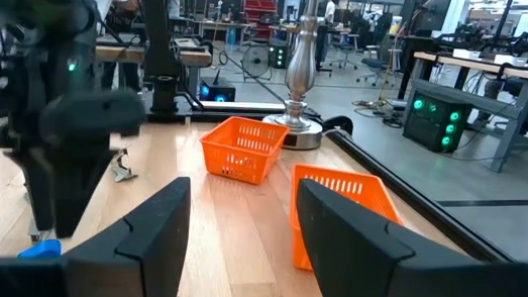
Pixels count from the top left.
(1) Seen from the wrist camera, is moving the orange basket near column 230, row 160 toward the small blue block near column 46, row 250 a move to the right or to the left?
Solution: Left.
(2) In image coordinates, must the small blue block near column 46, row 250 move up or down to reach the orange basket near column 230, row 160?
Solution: Up.
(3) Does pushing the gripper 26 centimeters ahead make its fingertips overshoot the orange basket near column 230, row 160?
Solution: No.
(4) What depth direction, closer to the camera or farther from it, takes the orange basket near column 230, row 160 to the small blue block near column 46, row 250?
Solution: Closer.
